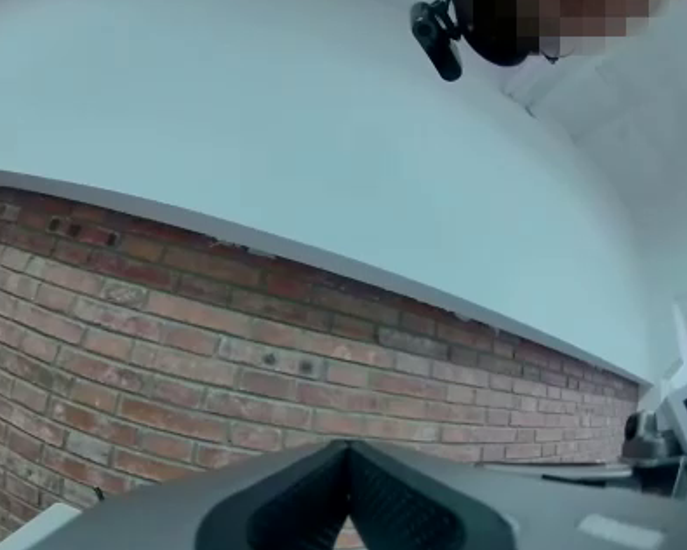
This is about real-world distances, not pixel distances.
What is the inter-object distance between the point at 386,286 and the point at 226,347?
0.389m

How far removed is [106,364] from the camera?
1.395ft

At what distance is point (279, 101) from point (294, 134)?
0.124 m

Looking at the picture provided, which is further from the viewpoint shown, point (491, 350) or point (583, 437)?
point (583, 437)

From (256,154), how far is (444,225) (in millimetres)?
478

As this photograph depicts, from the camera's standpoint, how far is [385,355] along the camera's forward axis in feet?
2.078

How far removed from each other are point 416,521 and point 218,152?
638 millimetres

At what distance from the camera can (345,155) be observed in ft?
2.047

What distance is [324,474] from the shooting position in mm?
72

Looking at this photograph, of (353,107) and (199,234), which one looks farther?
(353,107)

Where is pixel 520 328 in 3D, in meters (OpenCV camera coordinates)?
(0.542, 0.148, 0.698)

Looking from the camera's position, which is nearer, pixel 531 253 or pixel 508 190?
pixel 531 253

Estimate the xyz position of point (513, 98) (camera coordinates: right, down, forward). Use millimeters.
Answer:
(931, -1028, 1219)

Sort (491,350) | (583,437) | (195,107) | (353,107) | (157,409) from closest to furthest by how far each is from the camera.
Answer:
(157,409) → (195,107) → (353,107) → (491,350) → (583,437)

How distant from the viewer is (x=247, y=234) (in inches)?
20.32

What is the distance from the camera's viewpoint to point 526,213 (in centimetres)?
84.9

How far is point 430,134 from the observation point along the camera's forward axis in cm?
78.0

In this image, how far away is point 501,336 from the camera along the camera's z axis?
0.795 m

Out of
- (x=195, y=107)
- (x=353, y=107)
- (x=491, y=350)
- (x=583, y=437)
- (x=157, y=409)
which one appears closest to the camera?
(x=157, y=409)

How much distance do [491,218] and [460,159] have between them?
0.712 feet

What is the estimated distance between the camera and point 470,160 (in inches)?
32.06

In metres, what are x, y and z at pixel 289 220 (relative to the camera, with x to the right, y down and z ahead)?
(-0.106, -0.109, 0.518)

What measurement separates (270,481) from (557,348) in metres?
1.125
